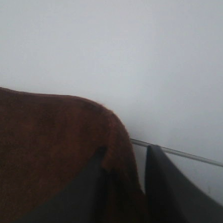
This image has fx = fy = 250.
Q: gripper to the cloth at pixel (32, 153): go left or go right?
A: Left
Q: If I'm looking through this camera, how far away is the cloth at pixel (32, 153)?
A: 0.197 m
